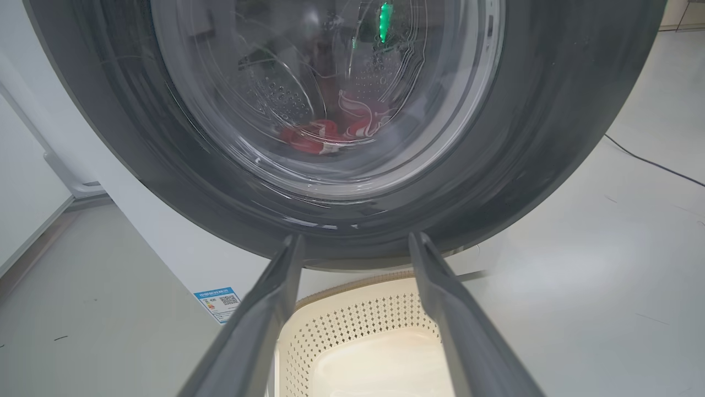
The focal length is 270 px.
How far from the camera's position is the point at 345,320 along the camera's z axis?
1.428 feet

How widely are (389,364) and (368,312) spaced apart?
0.297ft

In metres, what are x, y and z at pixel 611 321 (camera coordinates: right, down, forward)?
(0.457, 0.218, 0.450)

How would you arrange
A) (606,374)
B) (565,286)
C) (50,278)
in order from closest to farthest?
(606,374), (565,286), (50,278)

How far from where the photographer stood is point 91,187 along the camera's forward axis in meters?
0.876

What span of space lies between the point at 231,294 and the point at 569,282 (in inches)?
25.14

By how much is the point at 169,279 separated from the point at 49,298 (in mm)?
323

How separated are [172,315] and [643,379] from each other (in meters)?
0.840

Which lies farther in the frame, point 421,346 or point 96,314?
point 96,314

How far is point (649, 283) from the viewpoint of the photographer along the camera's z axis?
497mm

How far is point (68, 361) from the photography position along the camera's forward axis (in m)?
0.501

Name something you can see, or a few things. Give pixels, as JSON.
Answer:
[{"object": "door glass", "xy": [429, 138]}, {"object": "thin cable", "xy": [669, 170]}]

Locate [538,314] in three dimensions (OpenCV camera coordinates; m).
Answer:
(0.341, 0.213, 0.478)

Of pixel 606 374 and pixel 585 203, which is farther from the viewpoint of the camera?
pixel 585 203

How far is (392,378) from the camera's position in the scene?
421 millimetres

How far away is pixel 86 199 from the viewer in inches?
35.51

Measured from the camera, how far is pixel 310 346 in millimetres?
426

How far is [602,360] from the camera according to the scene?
40.5 centimetres
